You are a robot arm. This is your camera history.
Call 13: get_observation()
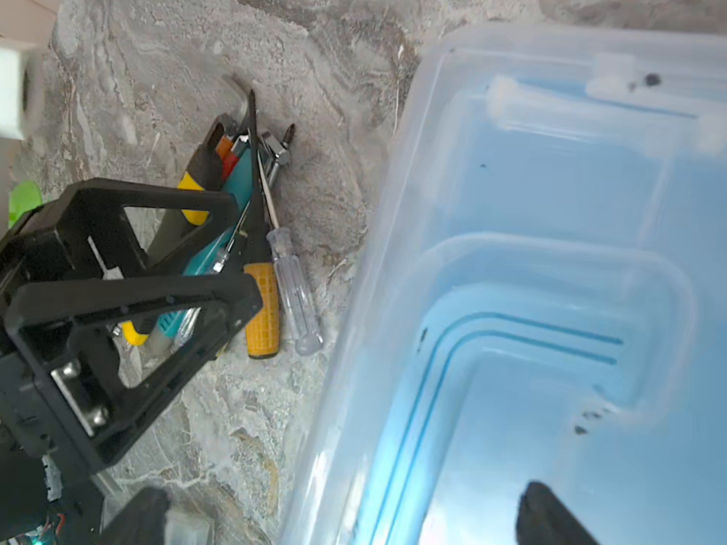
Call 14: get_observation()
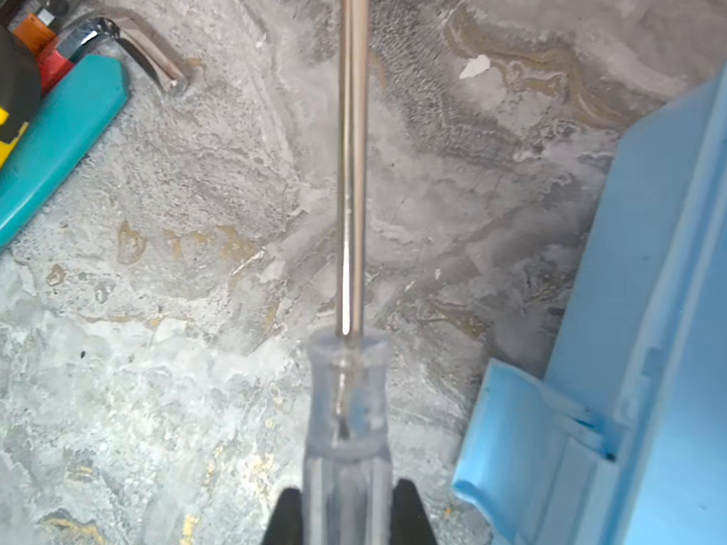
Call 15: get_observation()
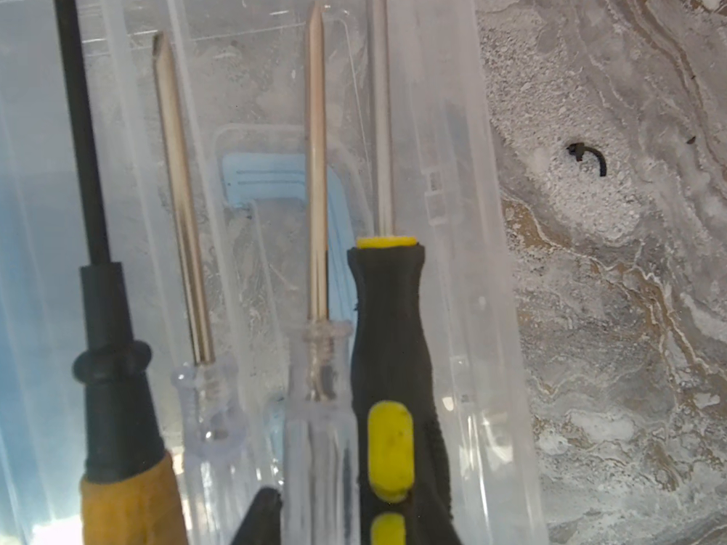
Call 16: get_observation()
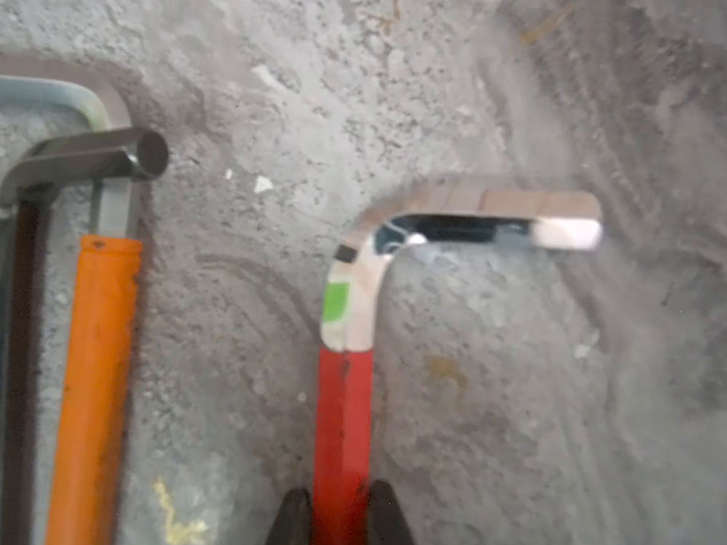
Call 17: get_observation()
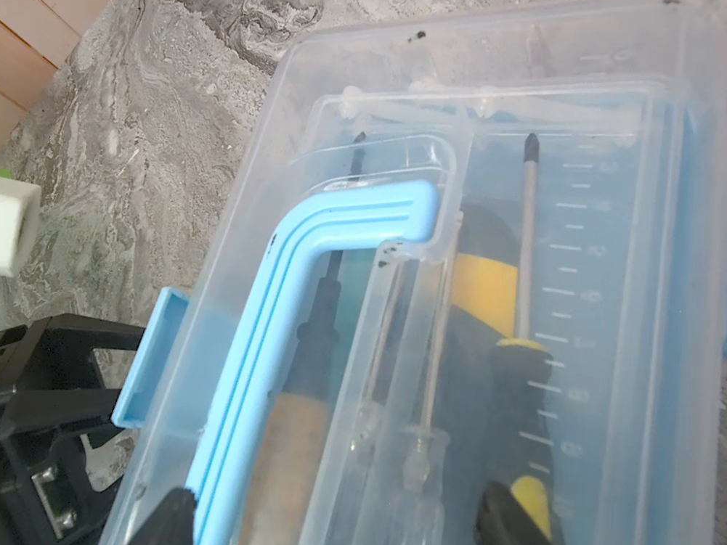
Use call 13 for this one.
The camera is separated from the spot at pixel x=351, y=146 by 11.6 inches.
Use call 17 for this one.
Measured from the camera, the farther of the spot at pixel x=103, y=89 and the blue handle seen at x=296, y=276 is the spot at pixel x=103, y=89.
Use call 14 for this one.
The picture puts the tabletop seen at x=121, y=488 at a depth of 7.8 inches.
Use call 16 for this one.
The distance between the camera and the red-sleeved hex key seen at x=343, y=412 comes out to 3.6 inches.
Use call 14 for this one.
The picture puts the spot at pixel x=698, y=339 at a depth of 7.7 inches.
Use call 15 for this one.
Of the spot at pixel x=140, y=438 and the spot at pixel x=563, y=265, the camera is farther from the spot at pixel x=563, y=265.
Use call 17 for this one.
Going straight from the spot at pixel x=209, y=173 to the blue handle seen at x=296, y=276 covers 9.8 inches.
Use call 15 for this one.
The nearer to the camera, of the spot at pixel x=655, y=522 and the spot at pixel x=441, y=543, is the spot at pixel x=441, y=543.
